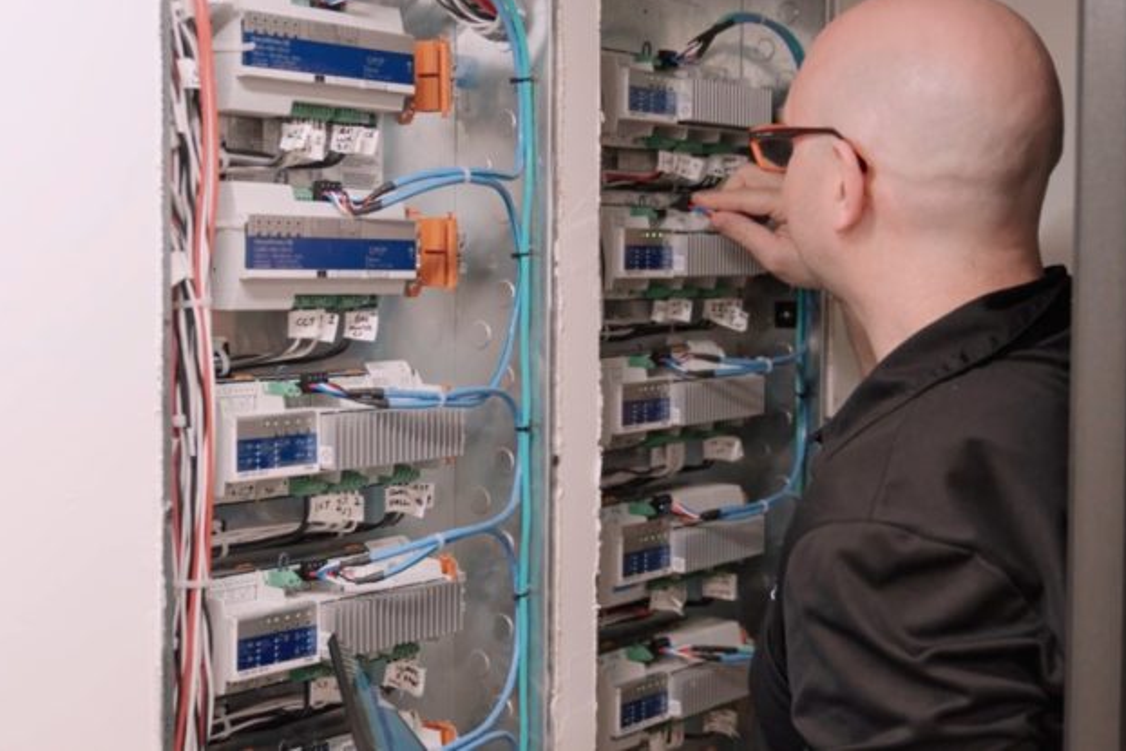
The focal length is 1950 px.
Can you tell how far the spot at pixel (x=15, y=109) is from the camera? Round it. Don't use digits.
five feet
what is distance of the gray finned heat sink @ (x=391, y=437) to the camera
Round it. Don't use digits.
five feet
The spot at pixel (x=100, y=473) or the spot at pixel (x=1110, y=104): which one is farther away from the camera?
the spot at pixel (x=100, y=473)
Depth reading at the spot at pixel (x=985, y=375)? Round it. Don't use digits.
four feet
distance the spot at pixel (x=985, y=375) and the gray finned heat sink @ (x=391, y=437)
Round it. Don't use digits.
two feet
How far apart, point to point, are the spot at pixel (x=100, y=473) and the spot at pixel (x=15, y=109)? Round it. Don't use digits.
one foot
